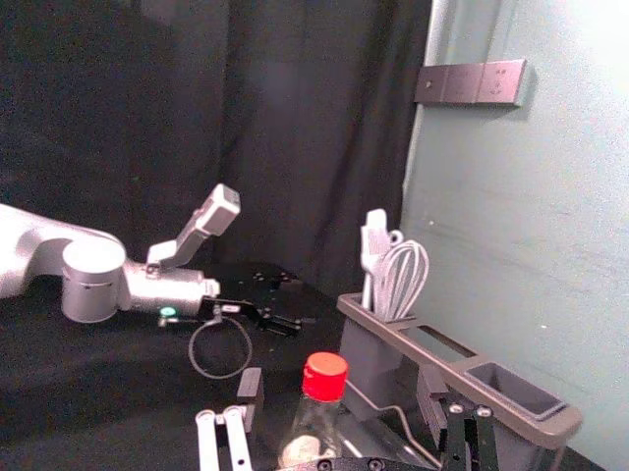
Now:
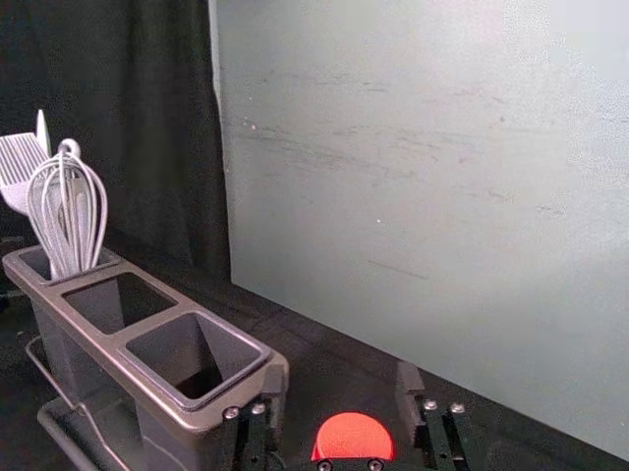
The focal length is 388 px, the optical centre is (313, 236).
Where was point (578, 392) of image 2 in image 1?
out of view
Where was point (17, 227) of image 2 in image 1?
[239, 267]
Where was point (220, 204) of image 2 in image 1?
hidden
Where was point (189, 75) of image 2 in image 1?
[387, 174]
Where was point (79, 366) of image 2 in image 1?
[374, 383]
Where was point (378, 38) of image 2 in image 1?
[572, 172]
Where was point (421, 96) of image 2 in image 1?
[610, 225]
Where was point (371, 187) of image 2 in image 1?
[543, 296]
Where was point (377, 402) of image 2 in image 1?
out of view
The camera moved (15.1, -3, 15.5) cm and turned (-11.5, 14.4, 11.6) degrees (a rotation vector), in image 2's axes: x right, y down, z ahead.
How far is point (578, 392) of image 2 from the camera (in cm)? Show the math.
In image 1: out of view, so can't triangulate
Depth by eye ≈ 62.7 cm
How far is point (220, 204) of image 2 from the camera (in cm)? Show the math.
In image 1: hidden, so can't triangulate
Depth by eye ≈ 93.9 cm
